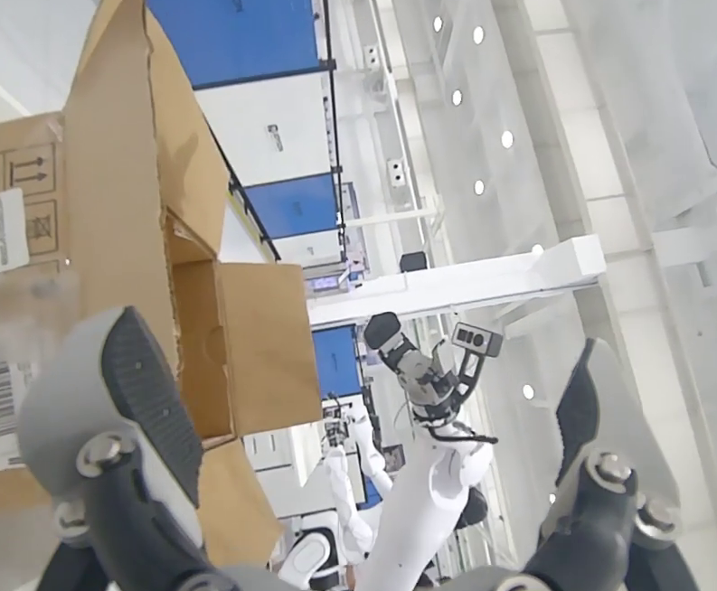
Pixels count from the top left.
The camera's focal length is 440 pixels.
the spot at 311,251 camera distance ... 5.61 m
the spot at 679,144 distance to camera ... 4.35 m
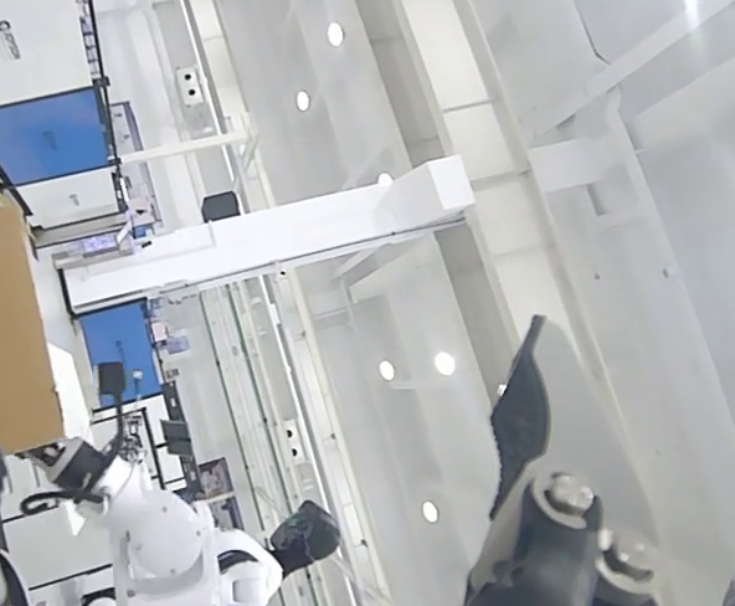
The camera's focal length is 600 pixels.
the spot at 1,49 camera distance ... 2.94 m
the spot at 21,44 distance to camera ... 2.97 m
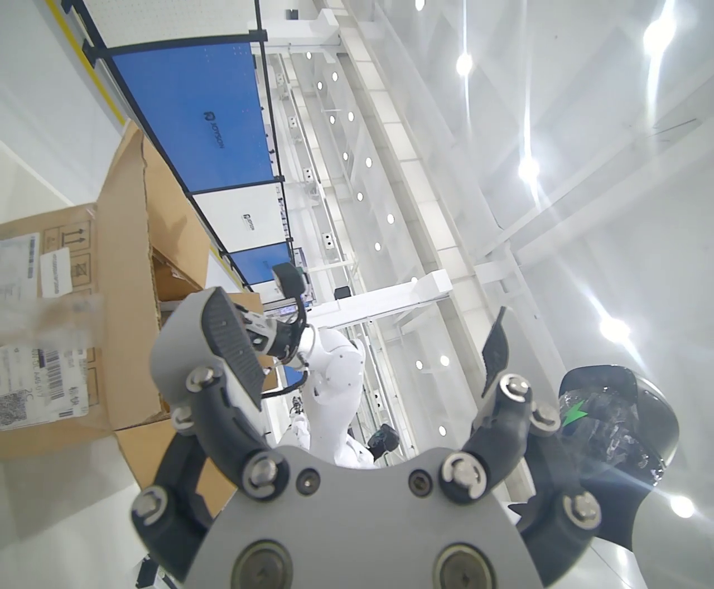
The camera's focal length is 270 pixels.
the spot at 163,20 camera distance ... 1.49 m
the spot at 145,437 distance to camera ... 0.25 m
